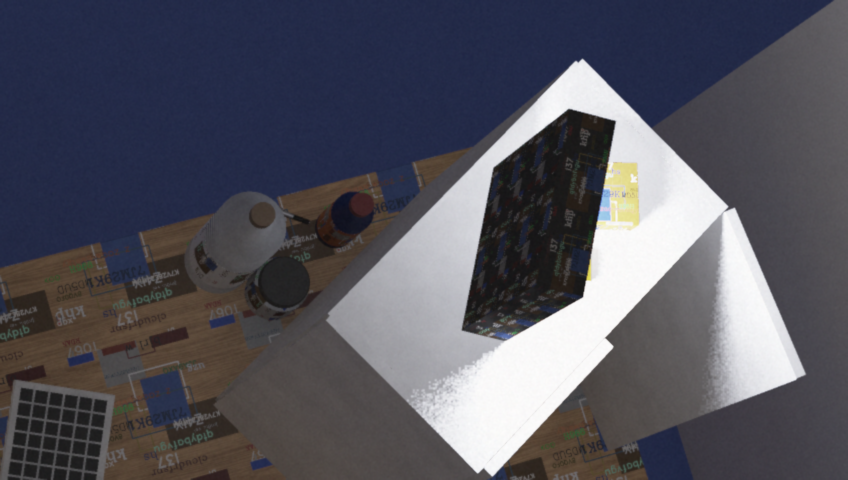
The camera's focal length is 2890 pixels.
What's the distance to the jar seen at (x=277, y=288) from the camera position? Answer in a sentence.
The depth is 12.1 feet.
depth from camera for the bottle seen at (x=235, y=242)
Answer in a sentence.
It's 11.6 feet away.
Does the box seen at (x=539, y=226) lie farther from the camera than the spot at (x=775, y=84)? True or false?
false
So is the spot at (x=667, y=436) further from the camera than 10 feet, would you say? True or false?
true
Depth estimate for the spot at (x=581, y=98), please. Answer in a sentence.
Its depth is about 10.5 feet.
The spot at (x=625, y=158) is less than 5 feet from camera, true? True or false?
false
